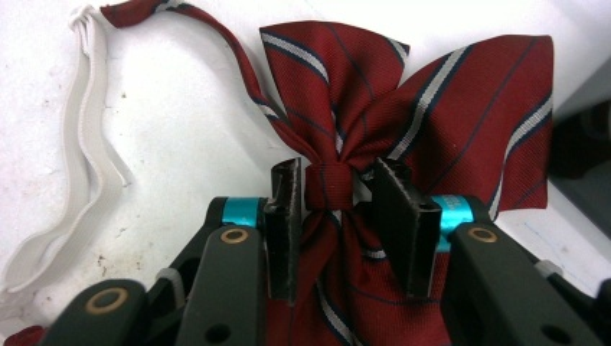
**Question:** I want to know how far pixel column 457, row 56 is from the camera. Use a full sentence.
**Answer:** Seen from the camera, pixel column 457, row 56 lies at a depth of 10.8 centimeters.

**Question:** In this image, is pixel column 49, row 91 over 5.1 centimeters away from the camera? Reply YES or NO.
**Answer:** YES

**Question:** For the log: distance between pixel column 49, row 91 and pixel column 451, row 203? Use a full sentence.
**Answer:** The segment joining pixel column 49, row 91 and pixel column 451, row 203 has a length of 15.0 centimeters.

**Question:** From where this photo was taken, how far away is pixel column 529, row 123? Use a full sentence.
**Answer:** From where the picture was taken, pixel column 529, row 123 is about 10.7 centimeters away.

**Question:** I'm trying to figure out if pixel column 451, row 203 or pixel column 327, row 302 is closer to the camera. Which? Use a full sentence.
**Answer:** For pixel column 451, row 203 versus pixel column 327, row 302, closer to the camera is pixel column 451, row 203.

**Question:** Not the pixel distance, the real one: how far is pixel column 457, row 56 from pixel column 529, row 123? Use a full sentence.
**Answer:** The real-world distance between pixel column 457, row 56 and pixel column 529, row 123 is approximately 3.4 centimeters.

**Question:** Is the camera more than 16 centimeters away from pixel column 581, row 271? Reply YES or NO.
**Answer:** NO

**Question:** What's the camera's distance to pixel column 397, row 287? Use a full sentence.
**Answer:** By my estimate, pixel column 397, row 287 is 10.2 centimeters from the camera.

